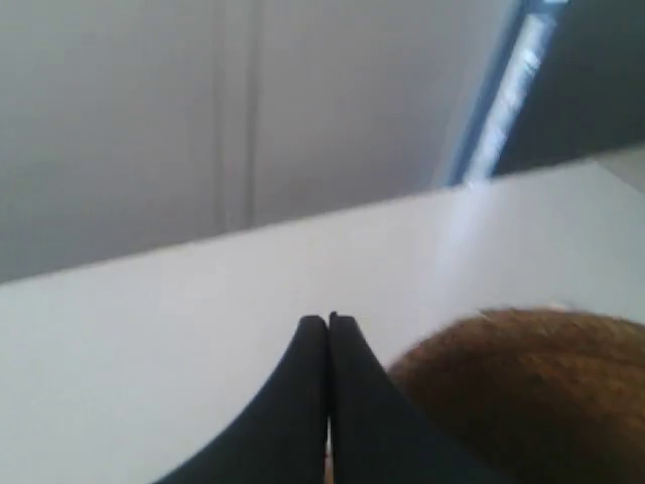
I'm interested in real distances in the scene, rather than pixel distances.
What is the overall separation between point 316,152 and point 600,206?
0.482 meters

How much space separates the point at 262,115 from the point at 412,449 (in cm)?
69.9

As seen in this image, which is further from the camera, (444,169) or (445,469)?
(444,169)

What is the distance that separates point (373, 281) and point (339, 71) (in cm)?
31.8

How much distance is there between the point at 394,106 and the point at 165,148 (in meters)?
0.371

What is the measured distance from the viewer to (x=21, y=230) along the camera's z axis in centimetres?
69.0

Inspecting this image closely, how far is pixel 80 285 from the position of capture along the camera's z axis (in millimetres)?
615

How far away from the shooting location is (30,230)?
695 millimetres

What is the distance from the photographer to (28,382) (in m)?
0.498

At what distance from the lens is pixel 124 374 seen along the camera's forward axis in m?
0.512

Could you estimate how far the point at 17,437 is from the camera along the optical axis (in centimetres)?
45.0

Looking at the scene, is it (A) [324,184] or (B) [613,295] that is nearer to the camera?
(B) [613,295]

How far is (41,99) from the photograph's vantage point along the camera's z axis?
1.986 feet

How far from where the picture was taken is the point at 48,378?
0.503 metres

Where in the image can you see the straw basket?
(534, 394)

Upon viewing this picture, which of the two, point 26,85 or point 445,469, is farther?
point 26,85

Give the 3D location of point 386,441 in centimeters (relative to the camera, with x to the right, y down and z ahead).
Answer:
(0.9, 3.0, 6.8)

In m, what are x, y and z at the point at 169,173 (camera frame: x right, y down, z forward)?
(-0.221, -0.067, 0.729)
